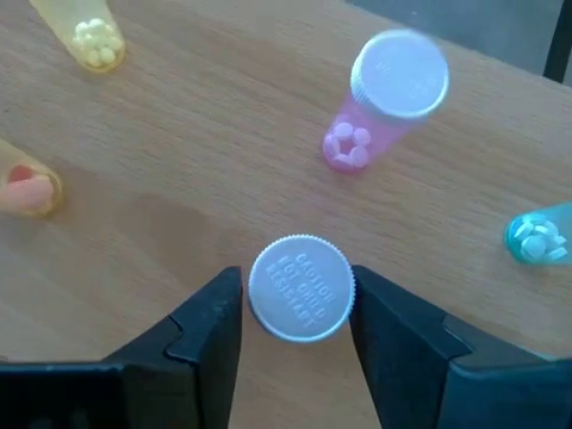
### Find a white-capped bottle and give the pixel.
(x=300, y=287)

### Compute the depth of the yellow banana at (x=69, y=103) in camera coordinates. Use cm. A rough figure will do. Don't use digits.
Not in the image

